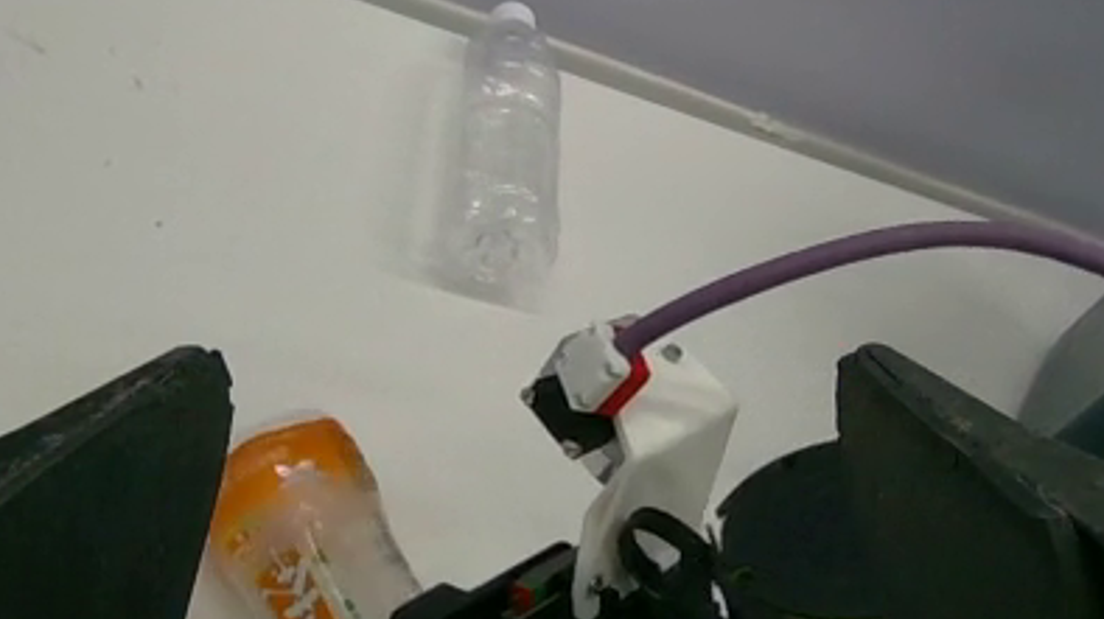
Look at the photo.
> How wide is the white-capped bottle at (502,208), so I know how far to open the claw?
5.9 cm
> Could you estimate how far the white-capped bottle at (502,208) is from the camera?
62.1 cm
